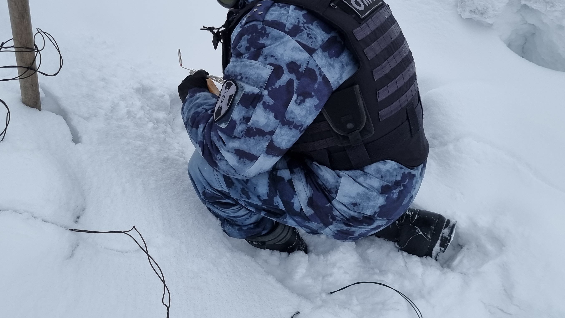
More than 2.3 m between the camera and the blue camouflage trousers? No.
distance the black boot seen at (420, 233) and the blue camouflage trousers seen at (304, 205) 0.41 m.
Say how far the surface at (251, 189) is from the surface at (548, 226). 0.86 m.
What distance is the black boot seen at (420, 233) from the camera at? 1.52 m.
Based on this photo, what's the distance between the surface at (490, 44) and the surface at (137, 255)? 1.65 m.
